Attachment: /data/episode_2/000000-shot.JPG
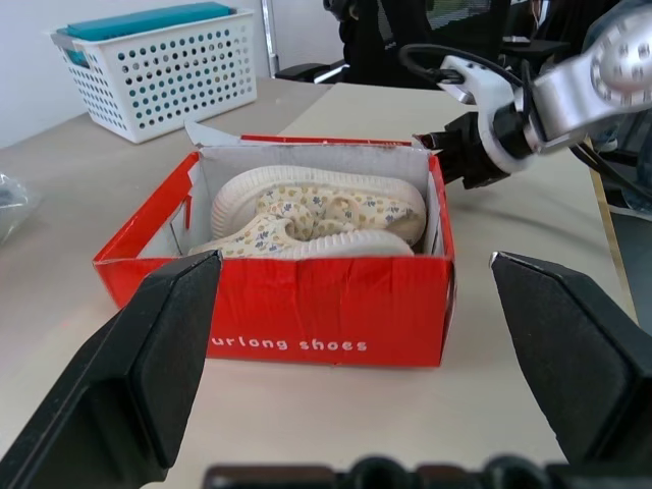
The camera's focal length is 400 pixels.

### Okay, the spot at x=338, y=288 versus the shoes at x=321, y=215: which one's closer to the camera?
spot at x=338, y=288

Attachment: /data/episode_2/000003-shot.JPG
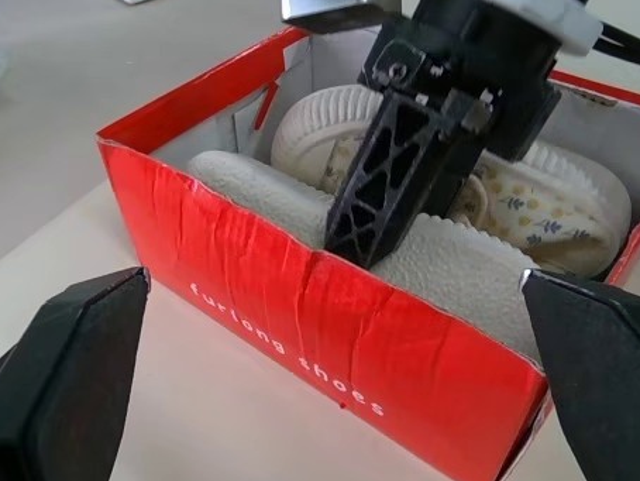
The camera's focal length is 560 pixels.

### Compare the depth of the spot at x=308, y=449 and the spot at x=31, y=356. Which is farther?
spot at x=308, y=449

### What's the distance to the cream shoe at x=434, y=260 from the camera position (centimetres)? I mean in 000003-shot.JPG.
20.8

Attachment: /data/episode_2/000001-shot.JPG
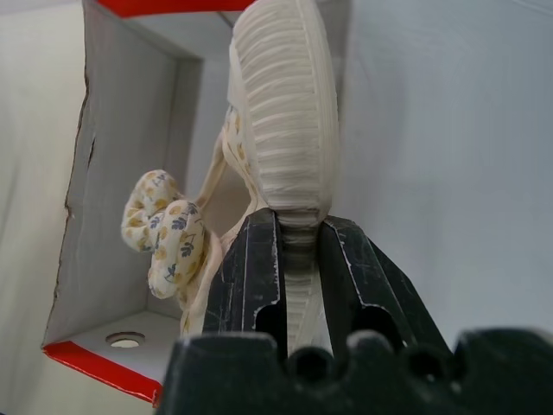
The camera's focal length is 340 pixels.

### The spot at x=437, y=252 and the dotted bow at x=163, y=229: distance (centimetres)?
13.9

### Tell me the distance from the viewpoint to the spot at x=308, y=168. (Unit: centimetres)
8.3

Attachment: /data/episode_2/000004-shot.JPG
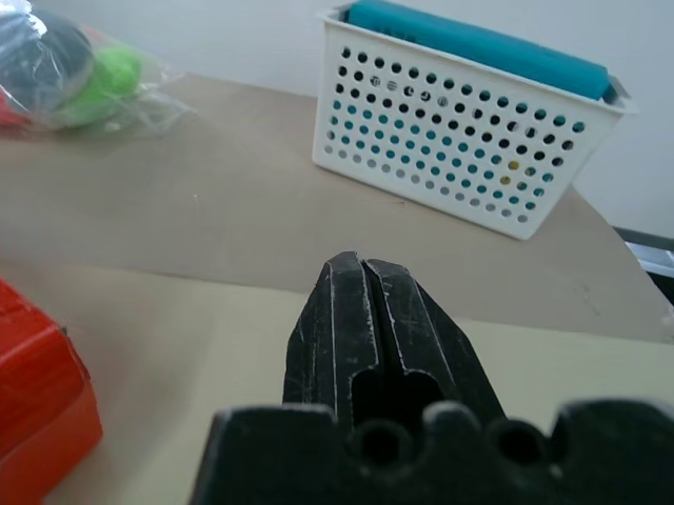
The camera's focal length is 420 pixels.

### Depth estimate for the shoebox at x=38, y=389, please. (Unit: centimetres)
12.8

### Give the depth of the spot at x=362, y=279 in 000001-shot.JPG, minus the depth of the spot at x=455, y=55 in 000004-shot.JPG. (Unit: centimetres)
-25.3

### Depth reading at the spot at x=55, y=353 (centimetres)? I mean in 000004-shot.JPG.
13.1

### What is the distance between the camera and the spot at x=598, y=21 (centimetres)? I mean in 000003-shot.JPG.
16.9

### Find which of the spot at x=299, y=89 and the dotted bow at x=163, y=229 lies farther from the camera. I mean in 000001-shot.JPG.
dotted bow at x=163, y=229

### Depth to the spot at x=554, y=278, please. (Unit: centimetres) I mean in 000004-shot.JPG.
31.4

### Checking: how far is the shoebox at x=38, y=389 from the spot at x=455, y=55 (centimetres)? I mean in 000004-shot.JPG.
33.0

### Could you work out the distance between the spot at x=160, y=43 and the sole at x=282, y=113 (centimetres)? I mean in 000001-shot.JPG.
19.1

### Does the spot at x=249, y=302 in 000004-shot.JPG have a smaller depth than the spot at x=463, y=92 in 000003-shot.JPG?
No.

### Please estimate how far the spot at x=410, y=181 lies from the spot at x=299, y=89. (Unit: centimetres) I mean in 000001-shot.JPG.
12.6

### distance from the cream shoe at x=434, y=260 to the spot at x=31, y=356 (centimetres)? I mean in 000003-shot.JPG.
16.2

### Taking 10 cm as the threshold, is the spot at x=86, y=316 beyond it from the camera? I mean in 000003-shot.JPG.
No.

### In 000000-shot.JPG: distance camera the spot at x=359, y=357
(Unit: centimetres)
23.8

